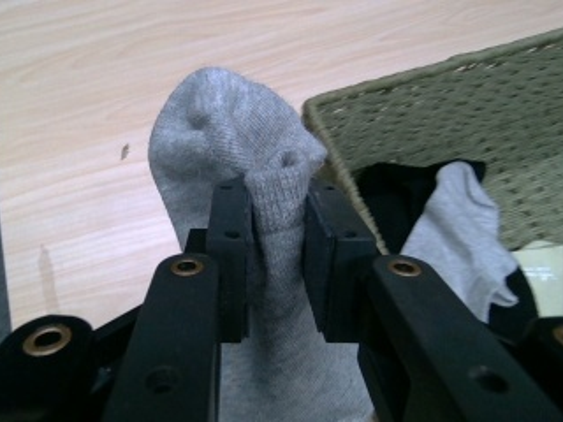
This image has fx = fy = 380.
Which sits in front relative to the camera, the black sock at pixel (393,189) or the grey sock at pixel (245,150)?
the grey sock

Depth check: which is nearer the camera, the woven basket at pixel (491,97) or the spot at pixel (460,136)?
the woven basket at pixel (491,97)

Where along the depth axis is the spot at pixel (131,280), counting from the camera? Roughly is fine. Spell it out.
twenty-nine centimetres

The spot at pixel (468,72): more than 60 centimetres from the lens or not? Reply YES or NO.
NO

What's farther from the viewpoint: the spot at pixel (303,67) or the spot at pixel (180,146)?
the spot at pixel (303,67)

